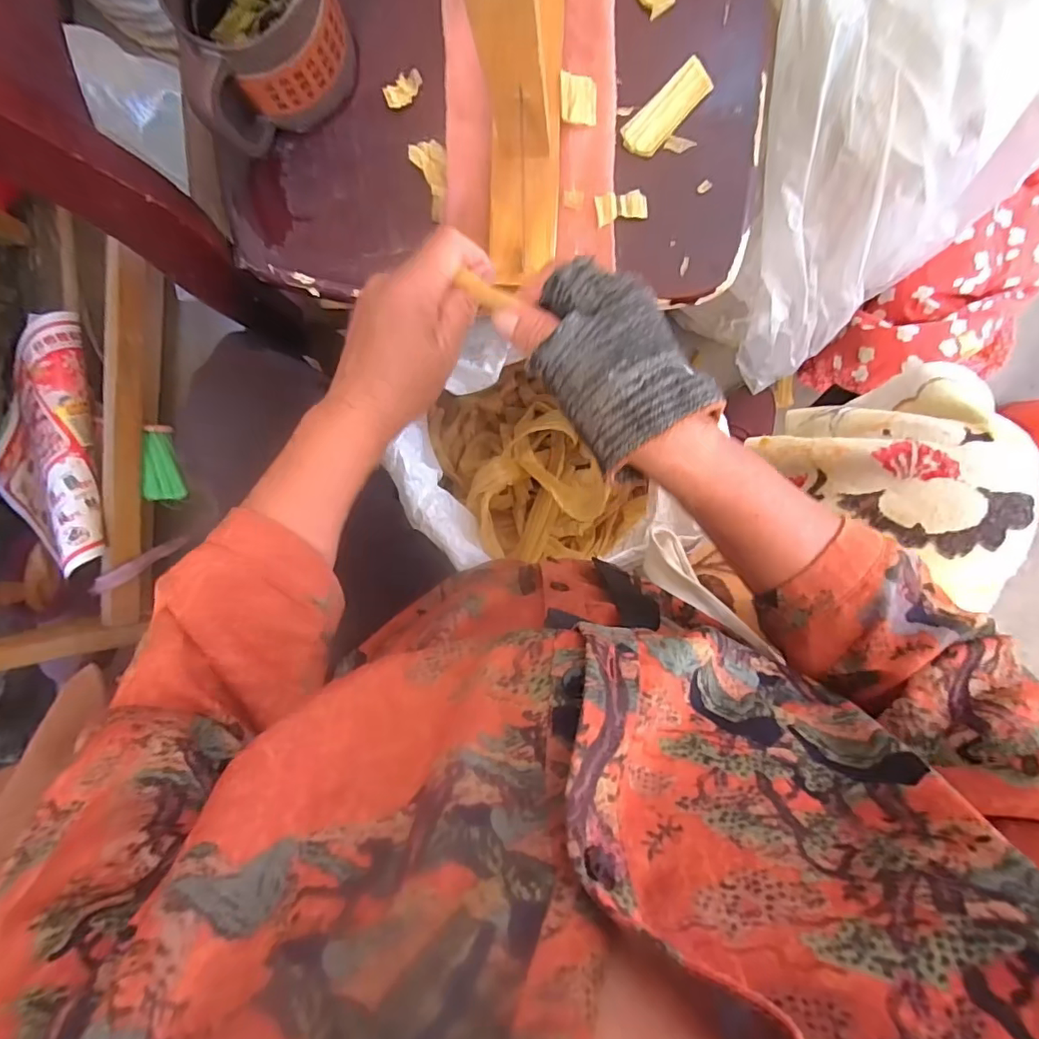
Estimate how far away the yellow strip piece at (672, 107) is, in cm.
36.9
